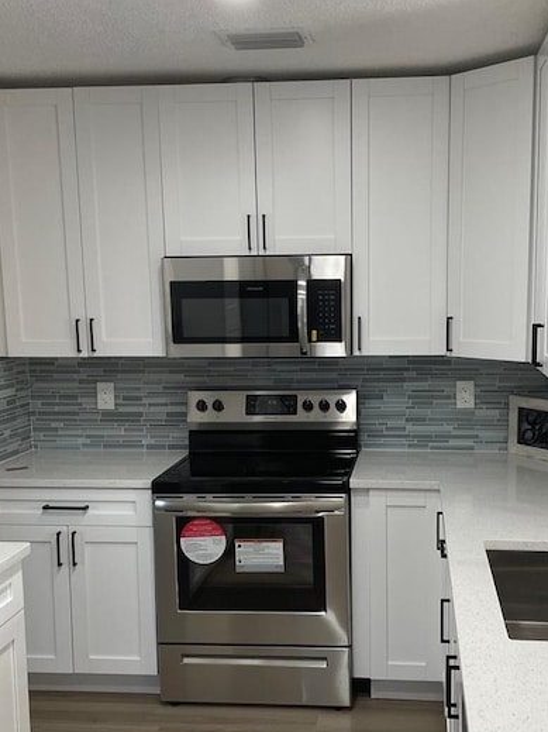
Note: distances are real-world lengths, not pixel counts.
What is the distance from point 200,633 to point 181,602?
141 millimetres

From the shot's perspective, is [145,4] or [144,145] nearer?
[145,4]

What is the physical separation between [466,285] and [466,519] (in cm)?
104

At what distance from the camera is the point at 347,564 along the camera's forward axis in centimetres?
310

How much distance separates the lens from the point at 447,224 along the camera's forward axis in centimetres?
323

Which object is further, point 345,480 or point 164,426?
point 164,426

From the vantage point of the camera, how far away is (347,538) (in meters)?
3.09

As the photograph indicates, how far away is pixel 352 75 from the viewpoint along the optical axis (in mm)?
3300

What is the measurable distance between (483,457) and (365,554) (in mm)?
716

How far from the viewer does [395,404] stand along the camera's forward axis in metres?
3.63

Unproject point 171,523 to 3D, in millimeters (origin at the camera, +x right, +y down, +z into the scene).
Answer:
(-387, 598, 3183)

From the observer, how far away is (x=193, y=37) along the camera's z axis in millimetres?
2798

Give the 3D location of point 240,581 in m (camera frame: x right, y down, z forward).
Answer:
(-0.13, 0.82, 3.16)

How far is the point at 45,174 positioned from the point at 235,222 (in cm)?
78

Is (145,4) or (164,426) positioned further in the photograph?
(164,426)

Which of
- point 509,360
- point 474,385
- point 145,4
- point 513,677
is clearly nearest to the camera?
point 513,677

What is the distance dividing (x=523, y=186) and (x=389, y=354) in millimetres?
813

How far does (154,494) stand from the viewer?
3200 mm

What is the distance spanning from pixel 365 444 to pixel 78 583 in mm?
1322

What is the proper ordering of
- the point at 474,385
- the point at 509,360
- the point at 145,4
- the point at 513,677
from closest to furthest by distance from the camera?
the point at 513,677
the point at 145,4
the point at 509,360
the point at 474,385

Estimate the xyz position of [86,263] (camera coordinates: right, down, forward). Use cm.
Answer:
(-74, -41, 344)

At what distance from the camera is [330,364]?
144 inches

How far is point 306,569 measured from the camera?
3.13 m
